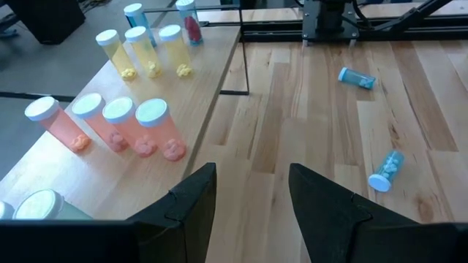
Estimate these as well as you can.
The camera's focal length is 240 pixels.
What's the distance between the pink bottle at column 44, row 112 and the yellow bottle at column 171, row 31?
~16.0 centimeters

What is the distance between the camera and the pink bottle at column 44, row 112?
~21.2 centimeters

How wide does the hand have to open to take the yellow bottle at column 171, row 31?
~2.4 centimeters

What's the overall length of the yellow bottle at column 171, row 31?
~6.4 centimeters

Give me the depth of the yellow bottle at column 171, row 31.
~28.7 centimeters

